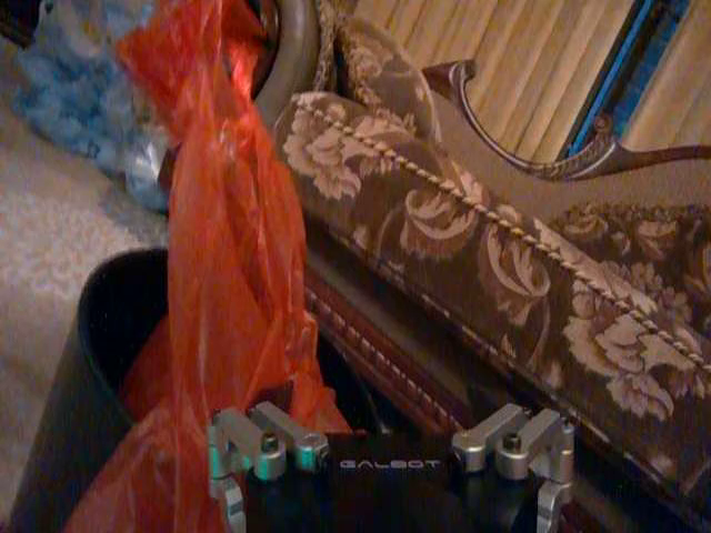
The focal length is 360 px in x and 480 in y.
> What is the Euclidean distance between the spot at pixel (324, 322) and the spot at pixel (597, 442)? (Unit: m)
0.547 m or so.
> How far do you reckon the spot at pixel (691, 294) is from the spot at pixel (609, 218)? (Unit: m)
approx 0.280 m
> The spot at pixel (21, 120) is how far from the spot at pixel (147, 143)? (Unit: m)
roughly 0.336 m
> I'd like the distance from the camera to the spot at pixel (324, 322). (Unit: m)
Its depth is about 0.831 m.
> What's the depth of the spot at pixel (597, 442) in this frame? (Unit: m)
Its depth is about 0.604 m.
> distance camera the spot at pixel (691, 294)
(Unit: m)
The camera is 1.094 m from the spot at pixel (691, 294).
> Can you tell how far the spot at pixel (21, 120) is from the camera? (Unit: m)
About 0.988 m from the camera.
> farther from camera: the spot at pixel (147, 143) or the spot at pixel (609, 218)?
The spot at pixel (609, 218) is the more distant one.
